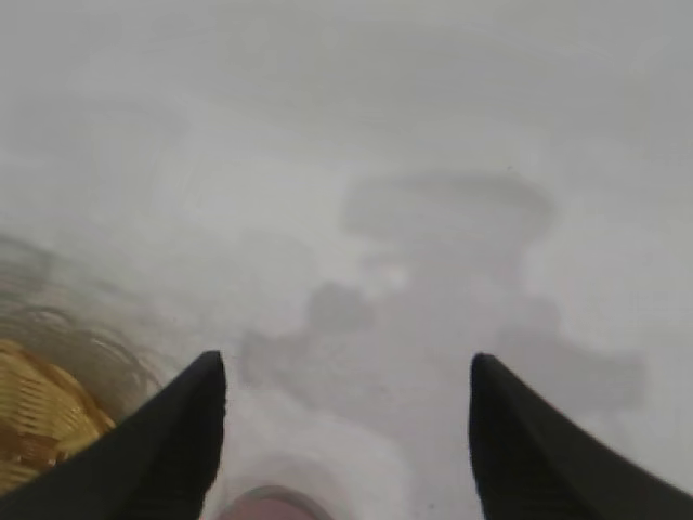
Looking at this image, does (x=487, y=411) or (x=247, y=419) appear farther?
(x=247, y=419)

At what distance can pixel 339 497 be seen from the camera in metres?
0.232

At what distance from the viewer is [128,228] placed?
0.257 m

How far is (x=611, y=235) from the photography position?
22.0cm

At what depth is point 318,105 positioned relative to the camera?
245 mm

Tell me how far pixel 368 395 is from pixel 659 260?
126 millimetres

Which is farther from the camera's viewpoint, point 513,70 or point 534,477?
point 513,70

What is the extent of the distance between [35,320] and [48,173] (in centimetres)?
6.9

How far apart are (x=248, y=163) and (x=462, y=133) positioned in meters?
0.095

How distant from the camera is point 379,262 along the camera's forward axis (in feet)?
0.772

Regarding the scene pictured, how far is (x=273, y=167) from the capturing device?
0.247m

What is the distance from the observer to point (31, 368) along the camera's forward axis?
0.220 meters

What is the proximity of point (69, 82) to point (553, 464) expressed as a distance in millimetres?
272

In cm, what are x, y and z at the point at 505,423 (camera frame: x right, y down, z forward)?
(2.7, 3.1, 9.9)

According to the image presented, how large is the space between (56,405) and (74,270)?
6.1cm

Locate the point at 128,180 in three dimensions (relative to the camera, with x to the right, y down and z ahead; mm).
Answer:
(-103, -32, 259)

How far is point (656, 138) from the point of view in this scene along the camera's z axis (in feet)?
0.719

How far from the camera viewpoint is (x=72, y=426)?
242mm

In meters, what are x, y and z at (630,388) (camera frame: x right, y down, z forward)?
(0.108, 0.054, 0.215)

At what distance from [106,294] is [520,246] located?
18.5 centimetres

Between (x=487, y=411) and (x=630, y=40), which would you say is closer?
(x=487, y=411)
